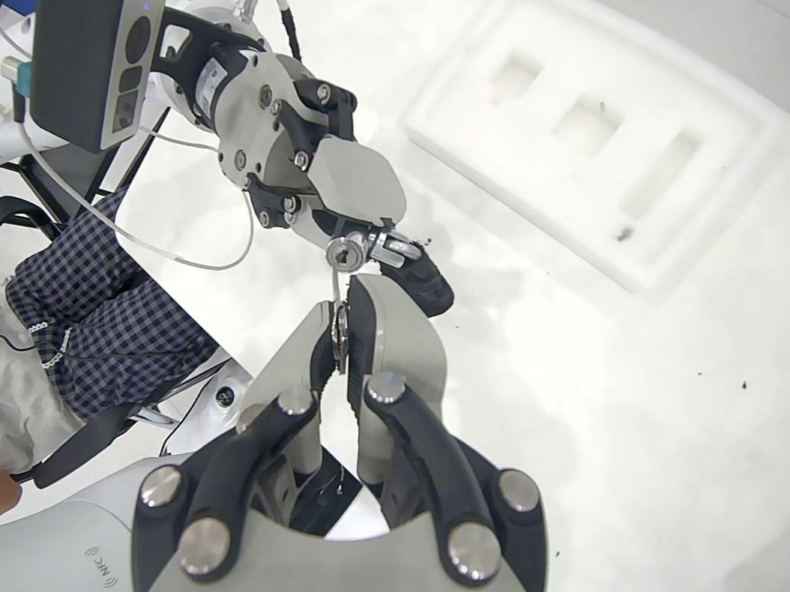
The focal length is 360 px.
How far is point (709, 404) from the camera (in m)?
0.334
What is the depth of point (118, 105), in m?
0.144
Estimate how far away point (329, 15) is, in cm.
46.7
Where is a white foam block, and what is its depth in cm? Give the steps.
Pixel: (595, 127)
Edges: (463, 33), (722, 212)
Size in pixels = √((722 − 463)² + (212 − 33)²) = 315 px
True size ≈ 31.6 cm
Distance from the camera = focal length × true size ÷ size in pixels = 360 × 31.6 ÷ 315 = 36.1 cm
